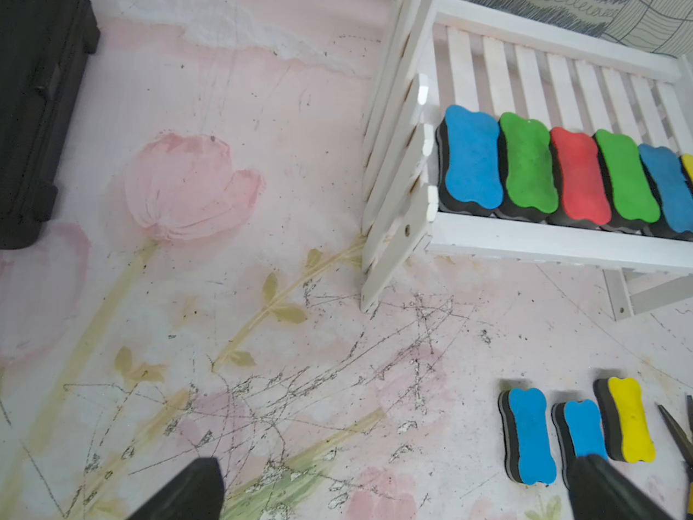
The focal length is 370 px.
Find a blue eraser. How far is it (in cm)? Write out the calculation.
Position in the image: (683, 218)
Edge pixels: (658, 147), (687, 232)
Span in pixels = √((687 - 658)² + (232 - 147)²) = 90 px
Actual span ≈ 6.8 cm
Depth = focal length × actual span / span in pixels = 370 × 6.8 / 90 = 28.0 cm
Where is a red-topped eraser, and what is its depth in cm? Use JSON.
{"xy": [585, 209], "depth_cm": 23.9}
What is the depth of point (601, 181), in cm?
25.2
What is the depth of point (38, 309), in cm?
27.0
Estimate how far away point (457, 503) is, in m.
0.299
